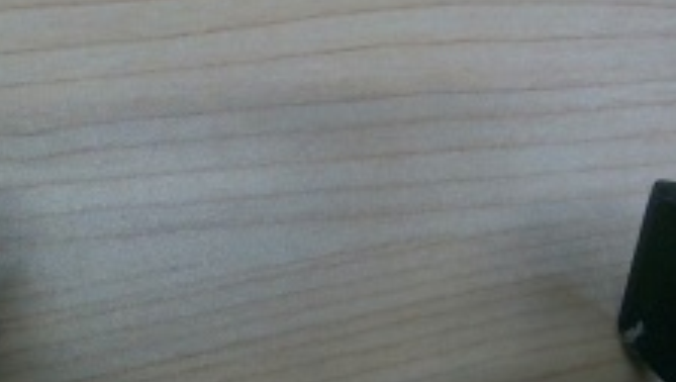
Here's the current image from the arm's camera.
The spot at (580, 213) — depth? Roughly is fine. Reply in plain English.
The camera is separated from the spot at (580, 213) by 11 centimetres.
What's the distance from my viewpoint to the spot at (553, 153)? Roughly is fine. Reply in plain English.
Along the camera's viewing axis, the spot at (553, 153) is 11 centimetres out.
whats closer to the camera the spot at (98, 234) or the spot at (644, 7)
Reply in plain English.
Of the spot at (98, 234) and the spot at (644, 7), the one in front from the camera's view is the spot at (98, 234).
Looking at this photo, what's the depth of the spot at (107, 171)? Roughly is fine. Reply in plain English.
The distance from the camera to the spot at (107, 171) is 10 centimetres.
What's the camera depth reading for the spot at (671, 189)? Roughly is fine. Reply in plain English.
The image puts the spot at (671, 189) at a depth of 8 centimetres.
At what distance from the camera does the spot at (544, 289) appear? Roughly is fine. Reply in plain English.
The spot at (544, 289) appears at a camera distance of 10 centimetres.
